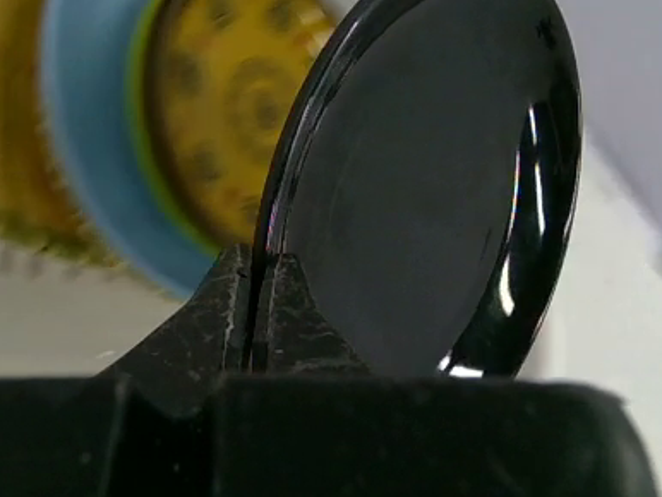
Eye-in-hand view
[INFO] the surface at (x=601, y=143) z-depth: 0.67 m
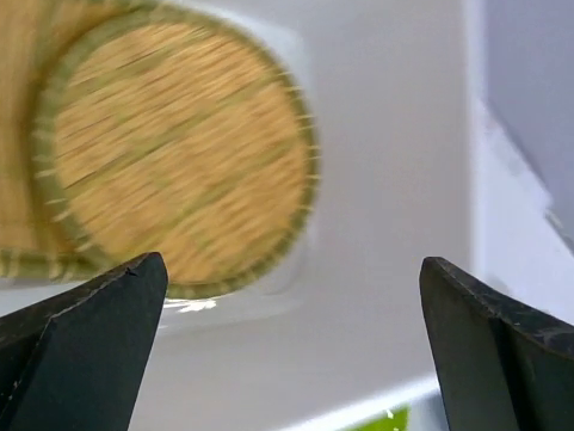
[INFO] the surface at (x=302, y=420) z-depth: 0.22 m
